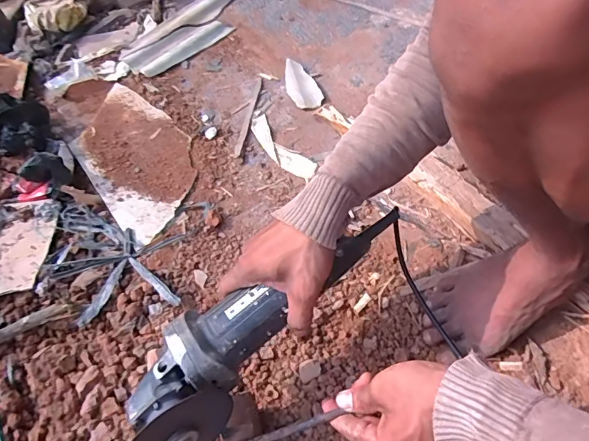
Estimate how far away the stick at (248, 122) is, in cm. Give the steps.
Edges: (261, 77), (235, 158)
Physical size ~ 16.7 cm
Size in the image = sqrt((261 - 235)**2 + (158 - 77)**2) = 85 px
Focal length ~ 410 px
Distance = focal length * physical size / size in the image = 410 * 16.7 / 85 = 80.6 cm
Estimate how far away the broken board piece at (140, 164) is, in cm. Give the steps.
Edges: (69, 143), (173, 219)
Physical size ~ 23.9 cm
Size in the image = sqrt((173 - 69)**2 + (219 - 143)**2) = 129 px
Distance = focal length * physical size / size in the image = 410 * 23.9 / 129 = 76.0 cm
